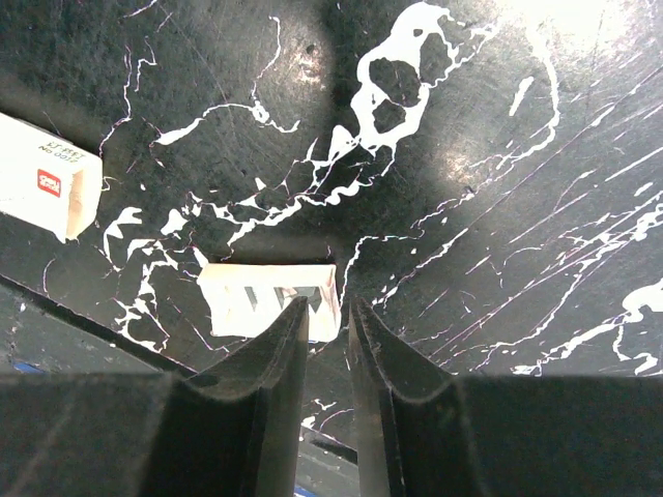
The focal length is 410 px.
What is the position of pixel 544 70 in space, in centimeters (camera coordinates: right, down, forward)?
(5.8, -5.0, 11.1)

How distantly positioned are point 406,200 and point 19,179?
0.13 metres

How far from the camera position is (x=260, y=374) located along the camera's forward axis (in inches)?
3.14

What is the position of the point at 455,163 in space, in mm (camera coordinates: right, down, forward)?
(40, -29, 130)

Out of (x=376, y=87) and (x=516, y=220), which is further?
(x=516, y=220)

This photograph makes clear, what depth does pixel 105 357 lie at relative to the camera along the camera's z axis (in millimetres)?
234

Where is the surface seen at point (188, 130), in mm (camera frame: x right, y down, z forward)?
(-48, -41, 136)

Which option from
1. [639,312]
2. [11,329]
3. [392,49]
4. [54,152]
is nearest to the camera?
[392,49]

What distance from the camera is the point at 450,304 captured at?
16.7 cm

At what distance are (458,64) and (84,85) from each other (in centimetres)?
11.7

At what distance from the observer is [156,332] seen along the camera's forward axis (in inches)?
8.09

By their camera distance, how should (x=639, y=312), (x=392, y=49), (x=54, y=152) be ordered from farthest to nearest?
(x=639, y=312), (x=54, y=152), (x=392, y=49)

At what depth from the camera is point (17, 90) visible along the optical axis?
0.444ft

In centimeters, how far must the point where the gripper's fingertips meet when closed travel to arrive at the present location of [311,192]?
4.2

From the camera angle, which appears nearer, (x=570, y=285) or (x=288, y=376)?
(x=288, y=376)

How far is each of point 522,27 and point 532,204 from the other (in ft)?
0.18

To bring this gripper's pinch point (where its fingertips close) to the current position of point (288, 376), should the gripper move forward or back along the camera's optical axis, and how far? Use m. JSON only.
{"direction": "back", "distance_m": 0.057}

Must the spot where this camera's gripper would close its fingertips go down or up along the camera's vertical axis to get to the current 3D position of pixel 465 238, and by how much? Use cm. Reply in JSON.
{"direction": "up", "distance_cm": 2.5}

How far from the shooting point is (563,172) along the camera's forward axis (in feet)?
0.42

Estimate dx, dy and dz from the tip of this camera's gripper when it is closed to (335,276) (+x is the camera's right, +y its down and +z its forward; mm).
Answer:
(3, -10, 18)

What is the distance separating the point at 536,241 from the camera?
14.4 centimetres

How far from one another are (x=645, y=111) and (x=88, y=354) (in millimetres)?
279

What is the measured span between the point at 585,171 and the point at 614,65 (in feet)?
0.10

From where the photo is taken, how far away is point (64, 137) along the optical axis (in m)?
0.14

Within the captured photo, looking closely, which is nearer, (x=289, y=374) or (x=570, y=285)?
(x=289, y=374)

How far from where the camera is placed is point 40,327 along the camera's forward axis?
0.22 meters
